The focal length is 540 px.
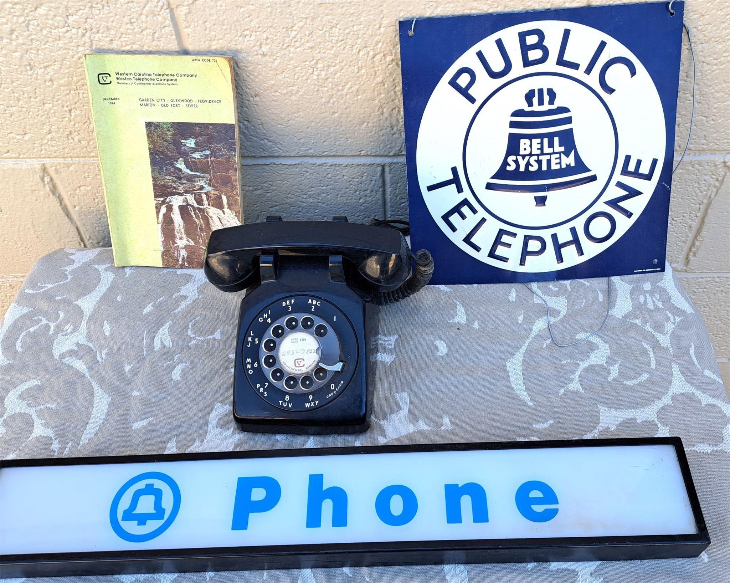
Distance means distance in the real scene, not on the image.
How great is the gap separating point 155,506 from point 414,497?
285mm

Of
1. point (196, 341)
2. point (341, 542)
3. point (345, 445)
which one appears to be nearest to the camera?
point (341, 542)

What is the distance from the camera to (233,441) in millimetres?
690

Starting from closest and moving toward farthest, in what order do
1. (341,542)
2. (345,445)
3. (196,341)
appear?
(341,542) → (345,445) → (196,341)

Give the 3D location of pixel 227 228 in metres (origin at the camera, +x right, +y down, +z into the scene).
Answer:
(-0.18, -0.08, 0.70)

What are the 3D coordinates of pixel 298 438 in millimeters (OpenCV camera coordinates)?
(-85, 189, 693)

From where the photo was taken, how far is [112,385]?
2.50ft

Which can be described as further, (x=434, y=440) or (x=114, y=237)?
(x=114, y=237)

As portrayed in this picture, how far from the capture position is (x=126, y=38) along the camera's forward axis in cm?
80

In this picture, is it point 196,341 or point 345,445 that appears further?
point 196,341

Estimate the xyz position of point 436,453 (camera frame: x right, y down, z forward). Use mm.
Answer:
(83, 186, 621)

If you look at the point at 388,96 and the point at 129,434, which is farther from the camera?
the point at 388,96

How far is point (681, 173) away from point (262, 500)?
0.89 metres

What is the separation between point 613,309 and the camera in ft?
2.73

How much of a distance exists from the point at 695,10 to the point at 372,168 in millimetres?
520

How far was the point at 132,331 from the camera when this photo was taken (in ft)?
2.72

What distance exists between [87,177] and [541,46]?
79cm

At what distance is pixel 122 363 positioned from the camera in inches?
31.0

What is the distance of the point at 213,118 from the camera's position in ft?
2.72

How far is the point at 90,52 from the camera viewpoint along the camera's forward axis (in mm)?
818

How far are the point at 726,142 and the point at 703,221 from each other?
19 centimetres

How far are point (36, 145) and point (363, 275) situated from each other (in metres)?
0.65

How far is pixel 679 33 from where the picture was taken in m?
0.76
